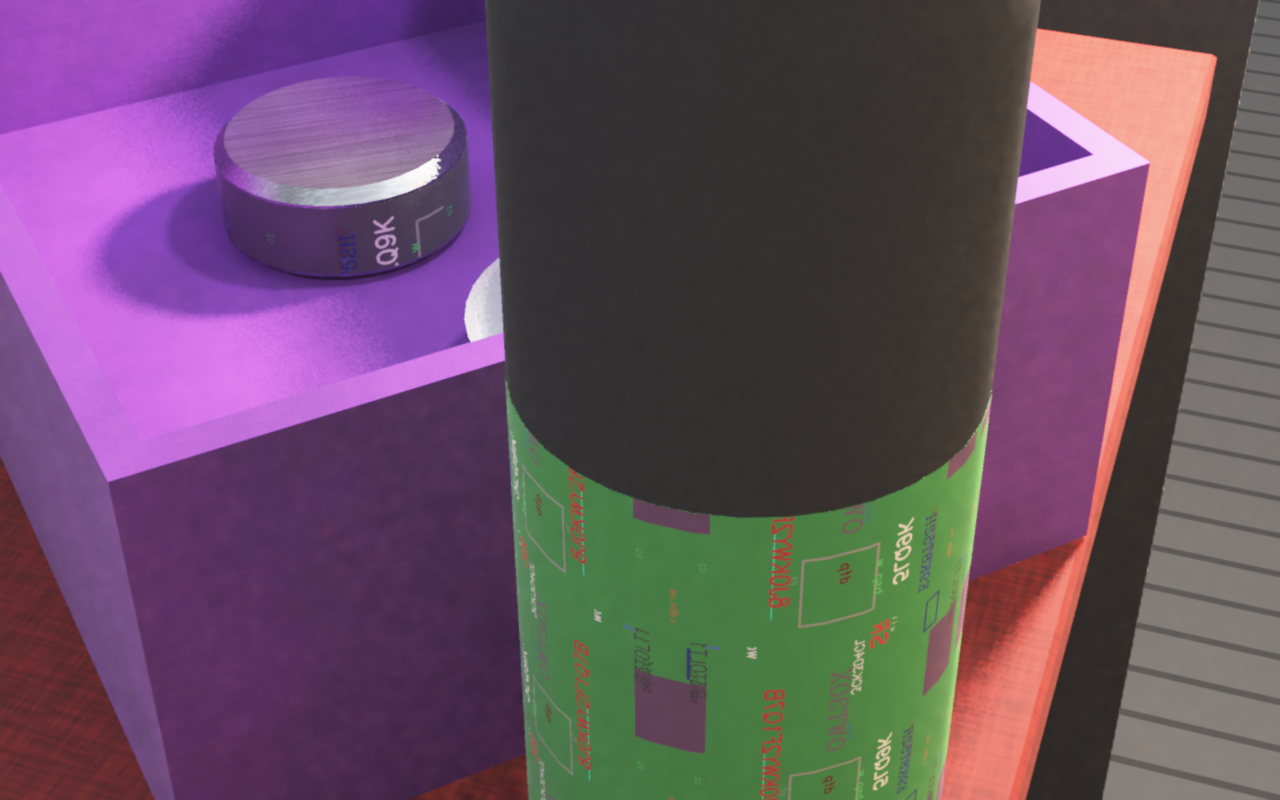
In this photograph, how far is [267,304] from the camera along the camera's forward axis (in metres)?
0.651

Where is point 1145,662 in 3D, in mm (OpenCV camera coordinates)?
(426, 221, 1686)

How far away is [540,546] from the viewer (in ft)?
1.181

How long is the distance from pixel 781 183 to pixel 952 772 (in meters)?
0.241

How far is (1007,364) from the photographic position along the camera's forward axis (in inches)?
19.87

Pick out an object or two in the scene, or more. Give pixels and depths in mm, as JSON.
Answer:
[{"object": "can", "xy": [343, 177], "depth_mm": 647}]

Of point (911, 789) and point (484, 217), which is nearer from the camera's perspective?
point (911, 789)

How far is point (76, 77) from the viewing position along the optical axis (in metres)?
0.744

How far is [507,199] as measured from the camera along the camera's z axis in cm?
32.5

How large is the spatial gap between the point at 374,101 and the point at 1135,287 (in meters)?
0.265

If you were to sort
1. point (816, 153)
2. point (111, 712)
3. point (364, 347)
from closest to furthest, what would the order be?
1. point (816, 153)
2. point (111, 712)
3. point (364, 347)

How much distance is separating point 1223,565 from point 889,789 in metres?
1.482

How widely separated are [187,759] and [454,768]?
2.80 inches

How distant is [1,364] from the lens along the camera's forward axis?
512 mm

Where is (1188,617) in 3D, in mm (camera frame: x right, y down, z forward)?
(475, 188, 1731)

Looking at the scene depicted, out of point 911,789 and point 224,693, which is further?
point 224,693

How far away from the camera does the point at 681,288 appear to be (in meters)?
0.304

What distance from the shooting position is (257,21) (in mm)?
767
